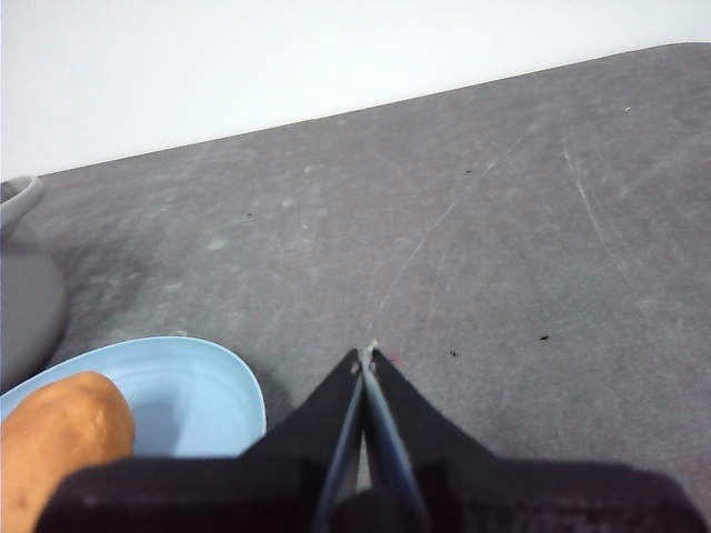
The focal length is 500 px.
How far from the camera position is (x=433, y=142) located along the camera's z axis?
1.894ft

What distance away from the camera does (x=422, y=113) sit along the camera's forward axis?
0.67 metres

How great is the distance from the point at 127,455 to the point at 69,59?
66.7 cm

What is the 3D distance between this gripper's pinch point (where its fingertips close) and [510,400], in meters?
0.15

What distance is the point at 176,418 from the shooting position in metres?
0.29

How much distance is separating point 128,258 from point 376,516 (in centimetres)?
47.6

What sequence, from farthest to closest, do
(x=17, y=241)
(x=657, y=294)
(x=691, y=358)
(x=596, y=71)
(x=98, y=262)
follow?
(x=596, y=71) > (x=98, y=262) > (x=17, y=241) > (x=657, y=294) > (x=691, y=358)

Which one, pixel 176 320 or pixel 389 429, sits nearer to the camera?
pixel 389 429

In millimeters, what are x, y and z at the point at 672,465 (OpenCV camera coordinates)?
(133, 87, 216)

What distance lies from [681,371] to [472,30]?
1.906 ft

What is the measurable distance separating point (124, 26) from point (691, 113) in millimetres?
697

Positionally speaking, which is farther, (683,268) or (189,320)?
(189,320)

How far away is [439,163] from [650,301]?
277 mm

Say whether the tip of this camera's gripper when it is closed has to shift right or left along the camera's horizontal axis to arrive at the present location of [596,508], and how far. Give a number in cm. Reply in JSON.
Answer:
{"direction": "right", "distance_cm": 2.5}

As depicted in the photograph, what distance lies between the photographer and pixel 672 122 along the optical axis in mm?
492

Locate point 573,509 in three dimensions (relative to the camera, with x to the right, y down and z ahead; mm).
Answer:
(22, 26, 53)

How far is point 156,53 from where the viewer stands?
2.309 feet

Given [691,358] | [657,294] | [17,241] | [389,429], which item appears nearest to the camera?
[389,429]

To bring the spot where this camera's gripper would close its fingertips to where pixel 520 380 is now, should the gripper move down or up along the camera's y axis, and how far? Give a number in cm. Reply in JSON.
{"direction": "down", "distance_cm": 3.6}

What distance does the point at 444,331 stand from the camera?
31.3 centimetres

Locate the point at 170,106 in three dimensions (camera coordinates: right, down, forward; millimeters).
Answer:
(-288, -236, 746)

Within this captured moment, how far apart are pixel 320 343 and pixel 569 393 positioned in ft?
0.50

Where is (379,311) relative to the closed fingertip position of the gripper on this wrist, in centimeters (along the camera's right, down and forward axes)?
(1.0, 0.6, 20.8)

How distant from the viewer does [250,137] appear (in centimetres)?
73.9

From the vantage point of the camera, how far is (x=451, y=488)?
56 mm

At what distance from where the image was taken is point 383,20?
687mm

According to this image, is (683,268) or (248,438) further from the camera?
(683,268)
